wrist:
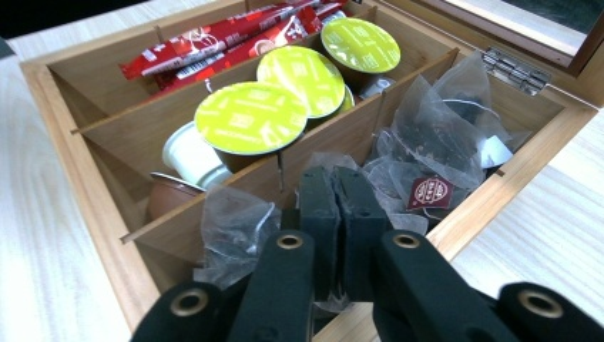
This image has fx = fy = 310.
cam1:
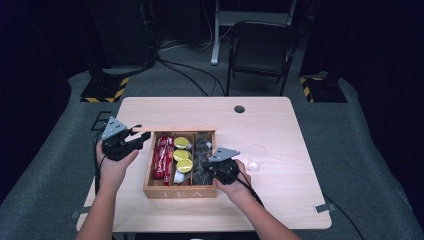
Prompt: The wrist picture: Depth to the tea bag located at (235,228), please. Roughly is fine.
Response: Approx. 5 inches

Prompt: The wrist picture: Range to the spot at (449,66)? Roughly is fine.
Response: Approx. 8 inches

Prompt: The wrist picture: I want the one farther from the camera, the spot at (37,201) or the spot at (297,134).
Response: The spot at (37,201)

